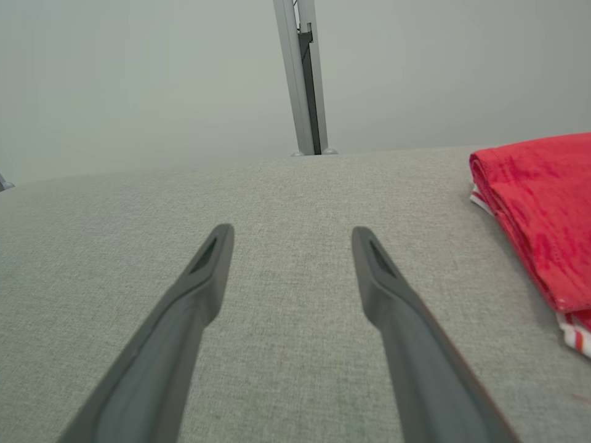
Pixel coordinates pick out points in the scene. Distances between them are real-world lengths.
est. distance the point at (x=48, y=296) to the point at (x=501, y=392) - 12.5 in
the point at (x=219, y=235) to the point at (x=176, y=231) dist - 8.5 in
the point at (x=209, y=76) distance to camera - 25.7 in
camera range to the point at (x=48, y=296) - 9.6 in
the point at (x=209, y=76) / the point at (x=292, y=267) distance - 23.0 in
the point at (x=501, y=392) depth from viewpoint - 5.5 in
